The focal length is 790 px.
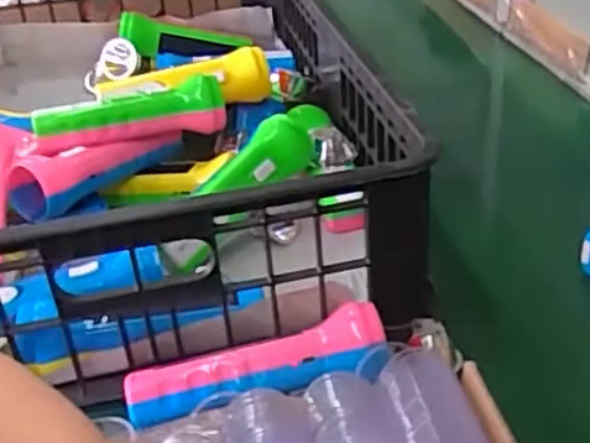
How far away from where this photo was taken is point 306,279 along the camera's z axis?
1.667ft

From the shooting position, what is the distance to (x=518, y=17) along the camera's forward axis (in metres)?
1.008

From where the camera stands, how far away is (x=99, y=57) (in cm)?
85.7

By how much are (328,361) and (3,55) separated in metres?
0.591

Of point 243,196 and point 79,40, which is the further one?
point 79,40

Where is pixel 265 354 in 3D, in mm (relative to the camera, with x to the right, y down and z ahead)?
(-17, 80, 480)

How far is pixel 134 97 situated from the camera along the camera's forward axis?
2.163 feet

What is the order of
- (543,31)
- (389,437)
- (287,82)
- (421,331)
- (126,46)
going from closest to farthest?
(389,437) < (421,331) < (287,82) < (126,46) < (543,31)

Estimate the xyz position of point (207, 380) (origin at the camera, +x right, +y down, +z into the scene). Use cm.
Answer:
(-5.1, 9.3, 47.0)

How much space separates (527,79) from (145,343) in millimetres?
691

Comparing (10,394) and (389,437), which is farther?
(389,437)

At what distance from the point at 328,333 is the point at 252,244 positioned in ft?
0.565

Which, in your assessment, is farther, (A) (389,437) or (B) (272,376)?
(B) (272,376)

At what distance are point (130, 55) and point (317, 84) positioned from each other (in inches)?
8.67

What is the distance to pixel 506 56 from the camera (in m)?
1.071

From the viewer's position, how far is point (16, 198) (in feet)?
2.002

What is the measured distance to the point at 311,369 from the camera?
1.554 ft

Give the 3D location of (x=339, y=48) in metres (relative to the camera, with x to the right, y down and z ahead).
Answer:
(0.038, -0.148, 0.669)

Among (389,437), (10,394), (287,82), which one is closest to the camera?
(10,394)

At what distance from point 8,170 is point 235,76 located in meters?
0.219

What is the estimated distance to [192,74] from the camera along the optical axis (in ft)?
2.273

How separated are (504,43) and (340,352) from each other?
0.734 metres

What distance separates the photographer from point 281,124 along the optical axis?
652 millimetres
